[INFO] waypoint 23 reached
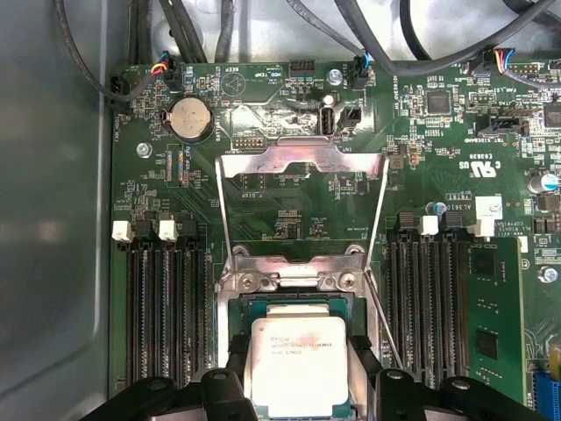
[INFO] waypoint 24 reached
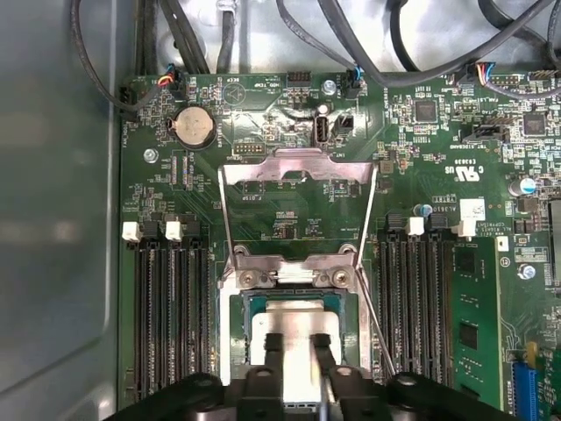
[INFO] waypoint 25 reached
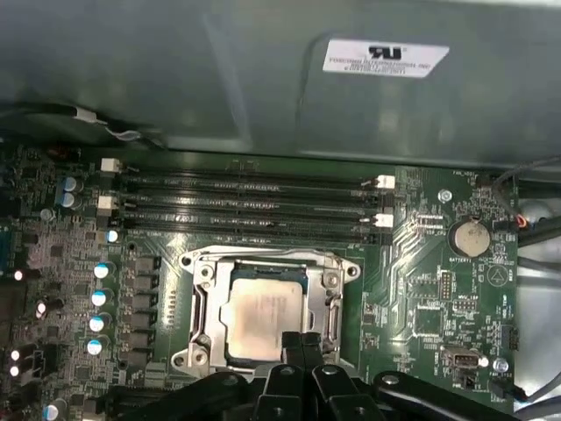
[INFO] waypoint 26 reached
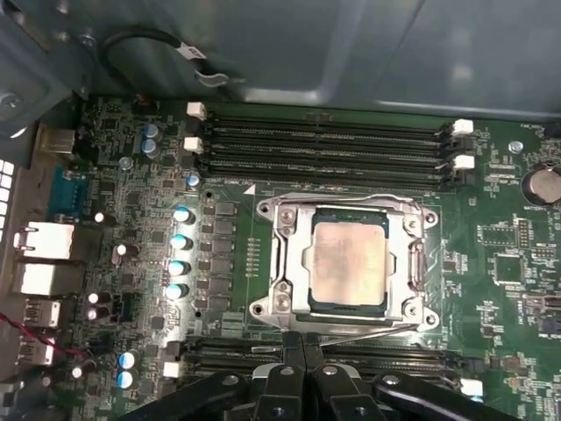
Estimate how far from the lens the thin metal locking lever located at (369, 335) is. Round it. 19 cm
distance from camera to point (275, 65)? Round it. 18 cm
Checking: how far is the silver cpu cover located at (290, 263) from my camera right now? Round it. 19 cm
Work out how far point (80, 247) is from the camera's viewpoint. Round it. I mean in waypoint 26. 17 cm
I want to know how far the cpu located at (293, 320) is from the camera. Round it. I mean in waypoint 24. 17 cm
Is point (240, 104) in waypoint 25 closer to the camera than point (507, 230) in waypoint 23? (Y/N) Y
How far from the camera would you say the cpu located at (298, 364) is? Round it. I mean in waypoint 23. 16 cm
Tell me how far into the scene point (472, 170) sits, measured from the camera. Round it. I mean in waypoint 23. 17 cm
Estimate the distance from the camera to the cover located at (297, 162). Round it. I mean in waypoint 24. 13 cm
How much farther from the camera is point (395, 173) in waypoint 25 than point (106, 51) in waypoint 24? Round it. 3 cm
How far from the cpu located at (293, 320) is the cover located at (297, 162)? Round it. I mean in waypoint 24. 8 cm
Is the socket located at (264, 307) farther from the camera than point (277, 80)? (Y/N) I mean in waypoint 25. Y
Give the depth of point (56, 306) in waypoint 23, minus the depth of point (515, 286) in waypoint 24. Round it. -5 cm
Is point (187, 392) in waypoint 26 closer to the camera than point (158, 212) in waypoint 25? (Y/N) Y
